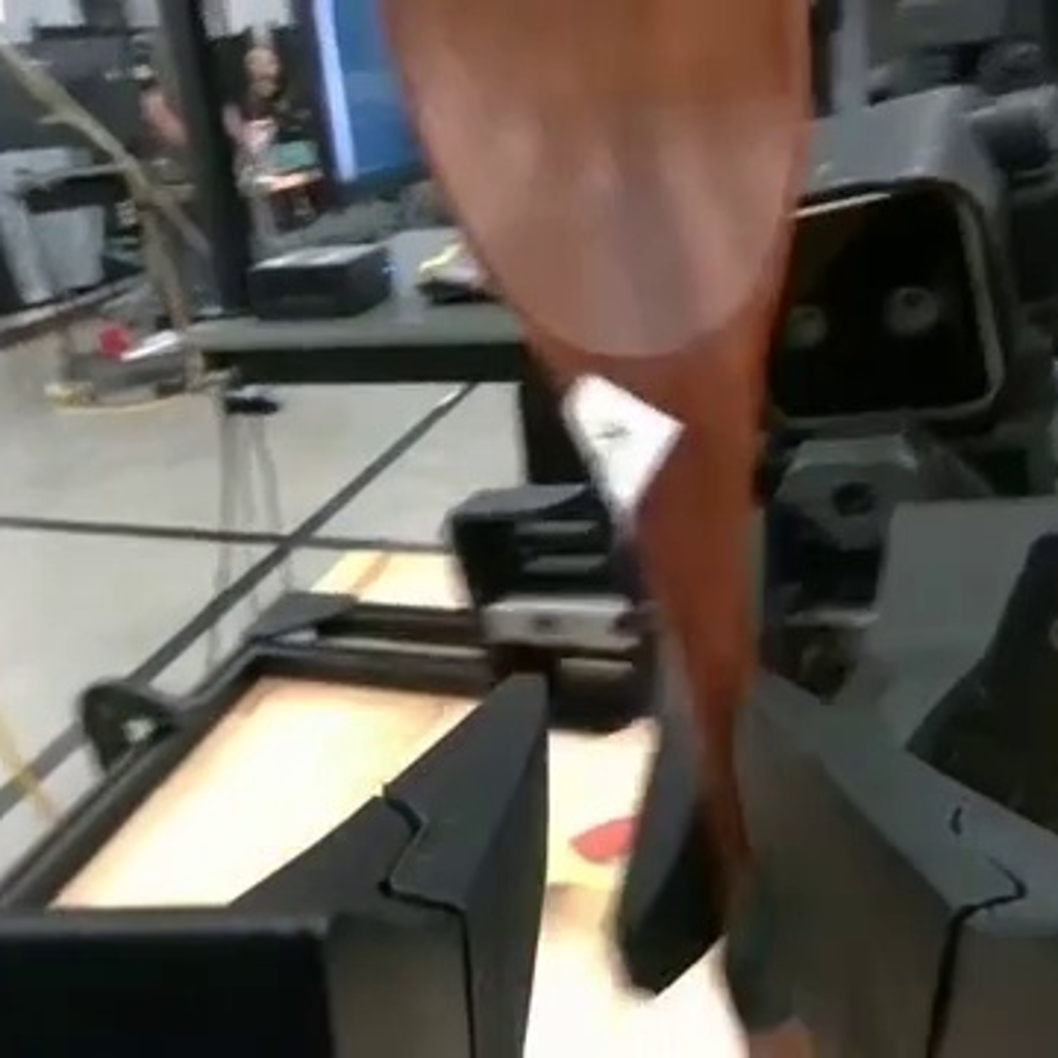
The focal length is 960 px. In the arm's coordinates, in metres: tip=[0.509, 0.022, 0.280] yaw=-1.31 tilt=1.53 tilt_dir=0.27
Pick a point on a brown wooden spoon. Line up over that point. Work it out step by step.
Brown wooden spoon: at (633, 204)
Spot straight below the gripper: (633, 705)
Offset right in the image ≈ 0.004 m
Offset up in the image ≈ 0.009 m
Image right, in the arm's axes = (cos(yaw), sin(yaw)) = (cos(-1.31), sin(-1.31)) = (0.258, -0.966)
Image up, in the arm's axes = (-sin(yaw), cos(yaw)) = (0.966, 0.258)
Move = offset right * image right + offset up * image up = 0.004 * (0.258, -0.966) + 0.009 * (0.966, 0.258) = (0.010, -0.002) m
New position = tip + move = (0.509, 0.022) + (0.010, -0.002) = (0.519, 0.020) m
Length of the move = sqrt(0.010^2 + (-0.002)^2) = 0.010 m
Lined up before moving (within 0.02 m)? 0.010 < 0.02, so yes
